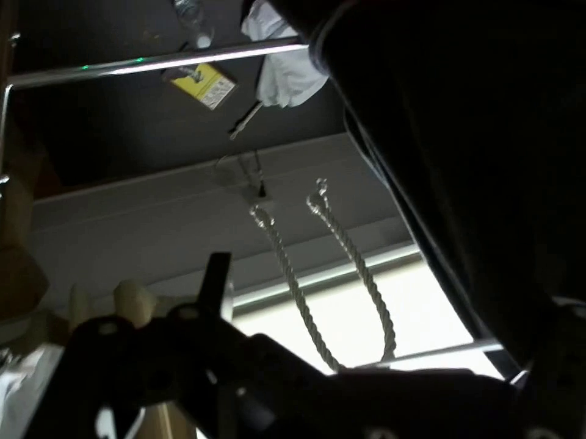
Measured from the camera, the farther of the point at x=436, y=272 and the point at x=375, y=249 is the point at x=375, y=249.
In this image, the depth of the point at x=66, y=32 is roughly 100 centimetres.
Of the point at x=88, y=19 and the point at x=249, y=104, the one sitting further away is the point at x=249, y=104.
